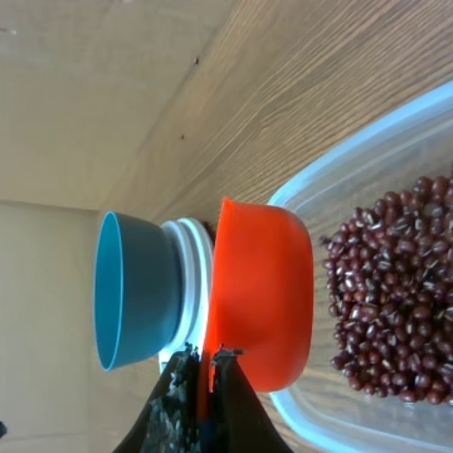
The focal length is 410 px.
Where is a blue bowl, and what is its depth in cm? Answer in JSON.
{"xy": [137, 272], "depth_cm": 37.3}
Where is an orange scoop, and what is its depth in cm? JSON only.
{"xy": [261, 301], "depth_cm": 11.2}
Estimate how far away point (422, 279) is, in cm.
17.5
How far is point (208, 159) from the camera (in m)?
0.48
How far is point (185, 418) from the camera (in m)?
0.06
